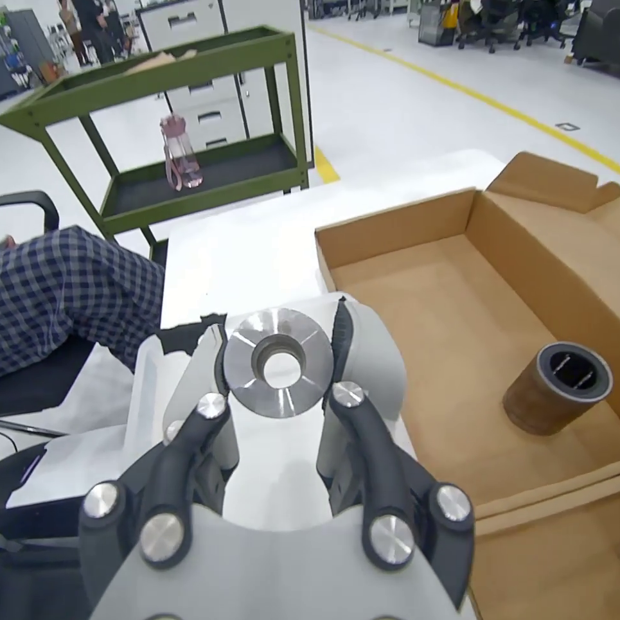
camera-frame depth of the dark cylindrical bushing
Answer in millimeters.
226
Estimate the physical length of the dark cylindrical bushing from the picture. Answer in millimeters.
83
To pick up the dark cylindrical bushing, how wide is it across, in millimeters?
55
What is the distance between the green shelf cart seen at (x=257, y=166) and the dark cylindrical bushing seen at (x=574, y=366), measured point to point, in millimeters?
1064
